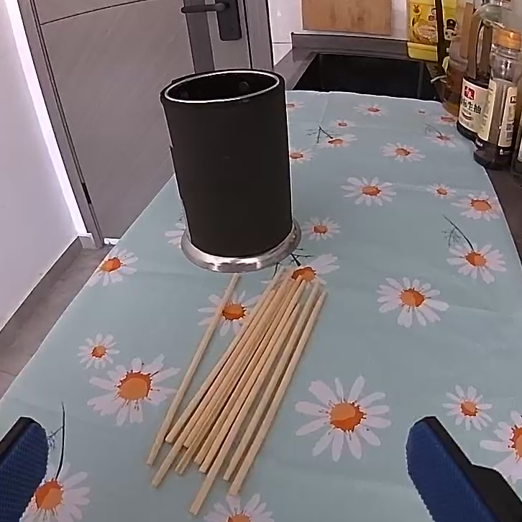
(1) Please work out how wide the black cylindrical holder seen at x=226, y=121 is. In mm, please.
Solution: I'd put it at 100 millimetres.
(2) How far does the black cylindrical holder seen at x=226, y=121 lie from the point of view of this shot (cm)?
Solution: Looks like 32.1 centimetres.
